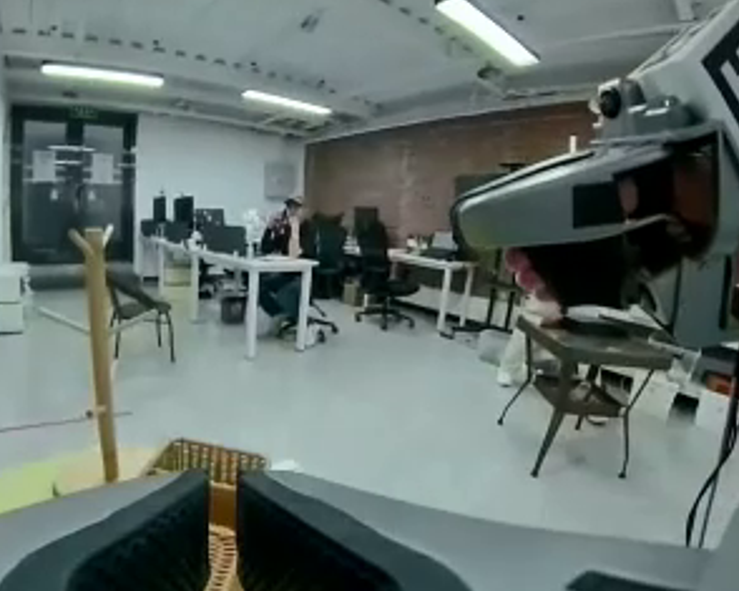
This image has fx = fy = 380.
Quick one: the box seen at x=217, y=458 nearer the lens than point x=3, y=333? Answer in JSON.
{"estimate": true}
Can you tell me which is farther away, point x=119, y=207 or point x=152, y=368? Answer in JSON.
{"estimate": "point x=119, y=207"}
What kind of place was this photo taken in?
It was taken indoors, in an office or workshop-like space.
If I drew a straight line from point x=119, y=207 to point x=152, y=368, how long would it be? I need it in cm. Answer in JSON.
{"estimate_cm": 324}
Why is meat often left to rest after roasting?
Resting lets the juices settle back through the meat, so less is lost when it is cut.
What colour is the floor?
Light grey
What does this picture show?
It shows a wide view of a room with white desks, office chairs and a seated person in the background, with dark gripper jaws at the bottom and a grey piece of robotic equipment at the right.
